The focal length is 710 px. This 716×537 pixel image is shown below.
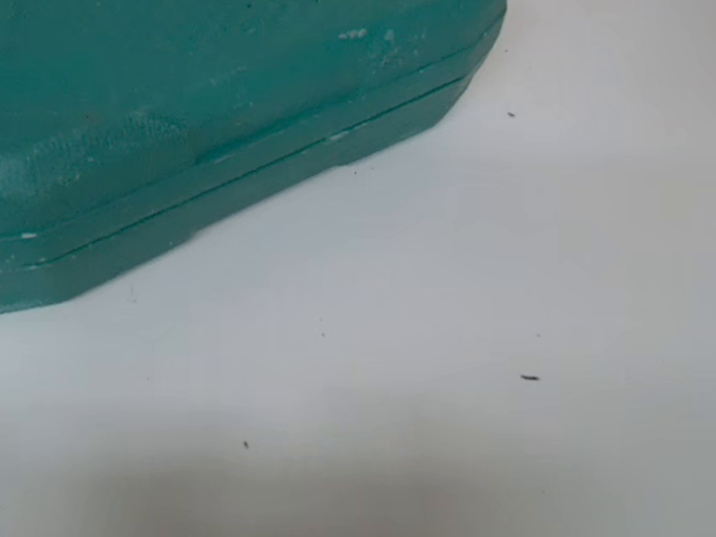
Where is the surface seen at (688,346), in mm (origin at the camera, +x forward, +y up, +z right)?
(227, -19, 89)

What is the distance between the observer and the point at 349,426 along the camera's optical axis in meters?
0.188

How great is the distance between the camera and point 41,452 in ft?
0.535

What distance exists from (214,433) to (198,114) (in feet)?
0.243

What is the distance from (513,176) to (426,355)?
0.248 feet

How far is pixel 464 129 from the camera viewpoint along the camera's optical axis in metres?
0.258

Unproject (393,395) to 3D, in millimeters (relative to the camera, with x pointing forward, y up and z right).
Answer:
(195, -30, 7)

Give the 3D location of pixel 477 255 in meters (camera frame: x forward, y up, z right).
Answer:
(0.228, 0.005, 0.034)

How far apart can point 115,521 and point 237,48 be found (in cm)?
11.1

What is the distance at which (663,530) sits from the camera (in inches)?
7.66

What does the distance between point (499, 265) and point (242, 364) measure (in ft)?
0.281

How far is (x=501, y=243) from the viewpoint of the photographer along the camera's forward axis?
233 mm

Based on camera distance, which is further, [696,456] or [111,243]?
[696,456]

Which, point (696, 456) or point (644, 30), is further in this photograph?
point (644, 30)

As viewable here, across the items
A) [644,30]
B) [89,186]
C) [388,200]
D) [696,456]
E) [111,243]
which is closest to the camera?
[89,186]

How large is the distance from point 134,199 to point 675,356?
157 millimetres

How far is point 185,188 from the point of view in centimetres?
17.5

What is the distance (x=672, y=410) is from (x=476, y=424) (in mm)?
55

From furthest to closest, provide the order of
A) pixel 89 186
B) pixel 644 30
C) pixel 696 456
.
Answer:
pixel 644 30
pixel 696 456
pixel 89 186

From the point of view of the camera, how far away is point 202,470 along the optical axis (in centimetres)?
17.1

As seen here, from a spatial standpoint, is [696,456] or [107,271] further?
[696,456]

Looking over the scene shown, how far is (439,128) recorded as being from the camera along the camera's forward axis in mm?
256

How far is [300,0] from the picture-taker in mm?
193
